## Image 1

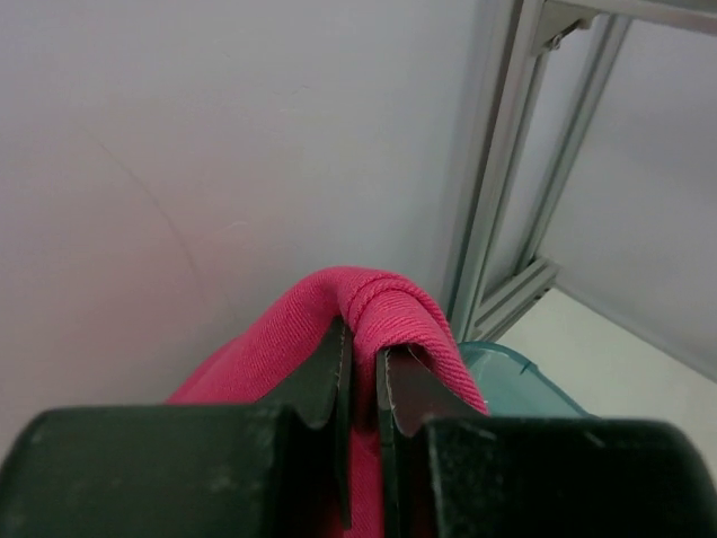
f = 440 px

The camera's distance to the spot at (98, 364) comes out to 28.2 centimeters.
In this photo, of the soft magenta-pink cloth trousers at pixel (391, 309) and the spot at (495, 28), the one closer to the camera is the soft magenta-pink cloth trousers at pixel (391, 309).
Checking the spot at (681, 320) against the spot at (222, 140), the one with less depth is the spot at (222, 140).
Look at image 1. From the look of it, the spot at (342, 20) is 27.2 centimeters from the camera.
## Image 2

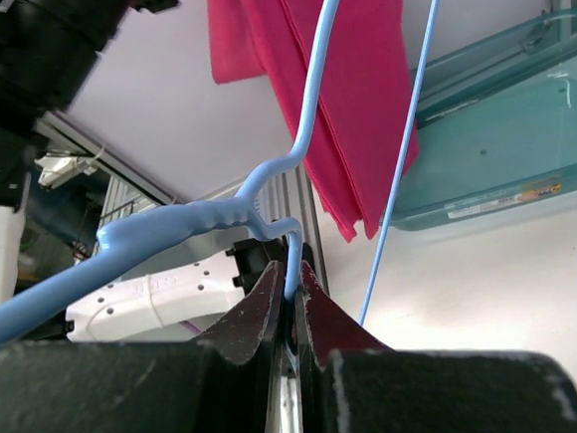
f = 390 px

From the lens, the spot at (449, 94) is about 59.8 centimeters away.
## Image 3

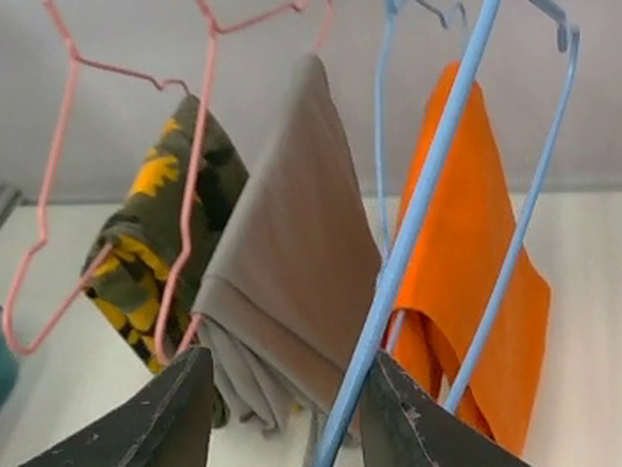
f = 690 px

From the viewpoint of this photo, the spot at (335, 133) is 64.2 centimeters away.
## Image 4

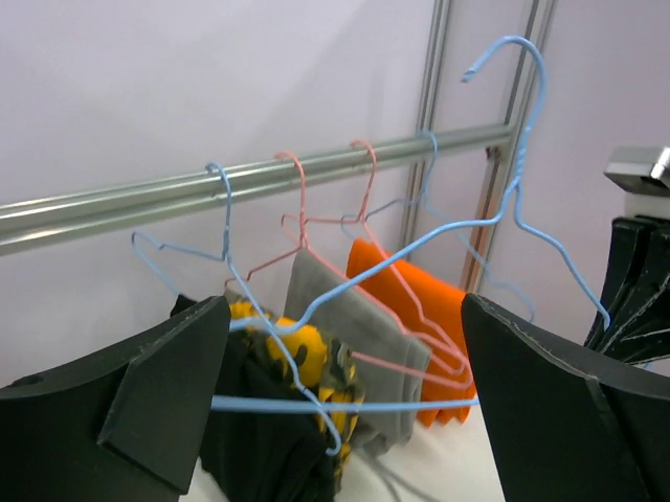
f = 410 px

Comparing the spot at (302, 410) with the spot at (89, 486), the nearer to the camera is the spot at (89, 486).
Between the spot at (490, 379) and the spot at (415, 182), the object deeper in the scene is the spot at (415, 182).
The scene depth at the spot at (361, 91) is 87.2 centimeters.
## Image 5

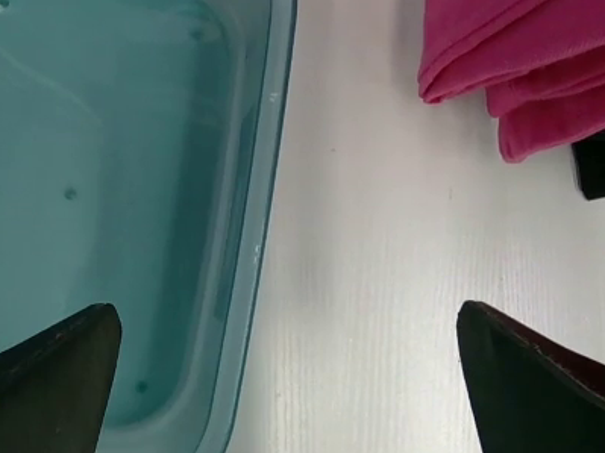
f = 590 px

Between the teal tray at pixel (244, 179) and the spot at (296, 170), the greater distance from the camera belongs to the spot at (296, 170).
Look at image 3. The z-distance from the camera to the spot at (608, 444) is 61.1 centimeters.
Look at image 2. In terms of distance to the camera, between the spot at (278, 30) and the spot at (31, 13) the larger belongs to the spot at (278, 30).
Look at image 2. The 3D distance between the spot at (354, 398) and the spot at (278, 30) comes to 32.7 centimeters.
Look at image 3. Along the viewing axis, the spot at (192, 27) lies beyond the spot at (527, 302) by 20.3 centimeters.
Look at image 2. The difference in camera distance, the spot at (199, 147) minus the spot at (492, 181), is 20.5 centimeters.
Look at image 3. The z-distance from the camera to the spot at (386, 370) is 12.3 centimeters.
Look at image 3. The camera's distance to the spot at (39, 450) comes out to 75.7 centimeters.
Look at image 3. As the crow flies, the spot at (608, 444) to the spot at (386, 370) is 57.4 centimeters.
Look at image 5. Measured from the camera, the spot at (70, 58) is 38.5 centimeters away.
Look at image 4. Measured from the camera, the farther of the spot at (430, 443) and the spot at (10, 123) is the spot at (430, 443).
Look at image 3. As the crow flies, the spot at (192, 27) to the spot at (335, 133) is 30.1 centimeters.
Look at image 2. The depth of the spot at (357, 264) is 56.1 centimeters.
